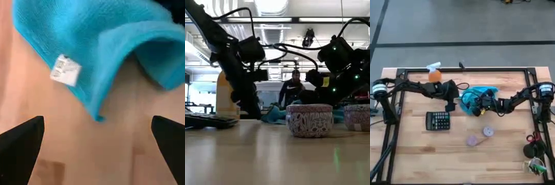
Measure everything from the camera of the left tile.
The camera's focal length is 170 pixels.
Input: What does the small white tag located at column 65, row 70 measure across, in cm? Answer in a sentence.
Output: The estimated width of the small white tag located at column 65, row 70 is 2.1 cm.
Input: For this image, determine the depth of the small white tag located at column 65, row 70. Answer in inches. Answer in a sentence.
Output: From where the picture was taken, the small white tag located at column 65, row 70 is about 5.1 in away.
